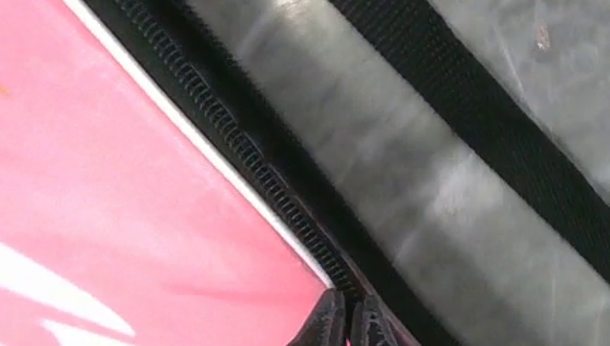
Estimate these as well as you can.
Query: Point (96,291) or point (372,86), which one's closer?
Result: Point (372,86) is nearer the lens.
Query: Determine whether point (127,254) is positioned at a distance of less than 30 cm from the camera. Reply YES or NO.
Result: YES.
Query: From where this photo was taken, how far away is point (112,72)?
Result: I'd estimate 17.8 cm.
Query: what's the real distance point (112,72) to point (96,291)
Result: Just about 7.3 cm.
Query: What is the direct line distance between point (292,274) and point (211,91)?
Result: 6.0 cm or so.
Query: Are the camera and point (489,181) separated by more than 40 cm? Reply YES or NO.
Result: NO.
Query: How much is the distance from point (489,181) to point (127,254)?
Result: Around 11.5 cm, point to point.
